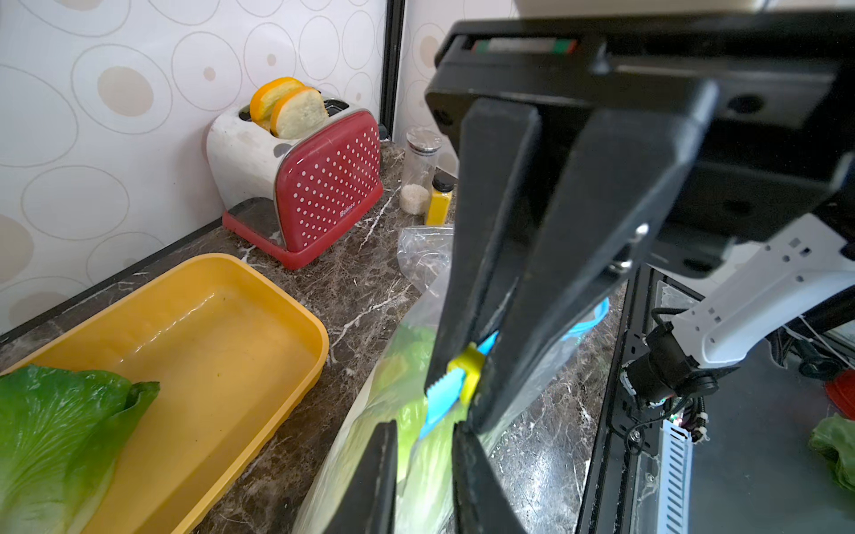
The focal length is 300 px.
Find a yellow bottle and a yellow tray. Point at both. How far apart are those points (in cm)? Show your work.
Yellow bottle: pixel (443, 180), depth ≈ 57.6 cm
Yellow tray: pixel (209, 330), depth ≈ 42.7 cm
Gap in the image plane ≈ 42.0 cm
Depth gap = 57.6 − 42.7 = 14.9 cm
Straight-line distance = √(gap in the image plane² + depth gap²) = √(42.0² + 14.9²) = 44.6 cm
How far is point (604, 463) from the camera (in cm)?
41.8
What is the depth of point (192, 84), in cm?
45.8
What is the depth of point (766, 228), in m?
0.08
